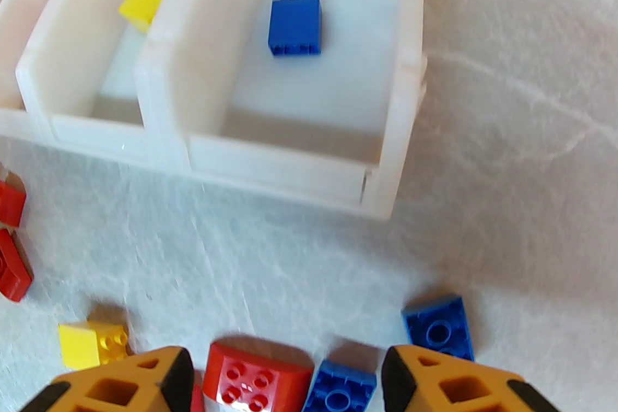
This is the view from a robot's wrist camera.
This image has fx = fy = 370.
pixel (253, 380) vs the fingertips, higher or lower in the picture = lower
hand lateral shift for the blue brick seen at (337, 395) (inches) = right: 1.1
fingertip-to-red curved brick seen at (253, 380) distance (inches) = 4.1
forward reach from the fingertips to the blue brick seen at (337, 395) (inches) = 1.4
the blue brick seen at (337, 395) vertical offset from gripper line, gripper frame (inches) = down: 3.8
